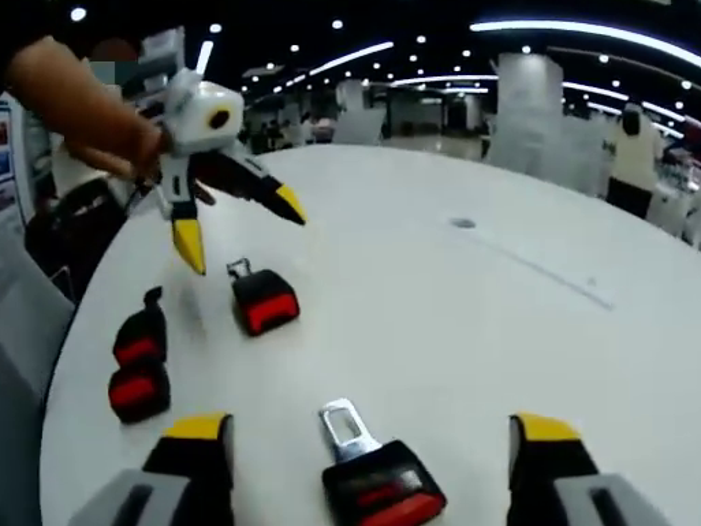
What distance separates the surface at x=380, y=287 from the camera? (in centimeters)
Roughly 28.6 centimeters
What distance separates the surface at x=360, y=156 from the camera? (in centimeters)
Roughly 111.1 centimeters
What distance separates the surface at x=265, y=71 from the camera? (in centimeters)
Roughly 517.4 centimeters
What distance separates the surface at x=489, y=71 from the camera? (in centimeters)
Roughly 439.3 centimeters
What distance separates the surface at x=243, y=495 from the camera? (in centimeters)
Roughly 11.4 centimeters
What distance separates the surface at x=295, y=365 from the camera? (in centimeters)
Roughly 20.3 centimeters
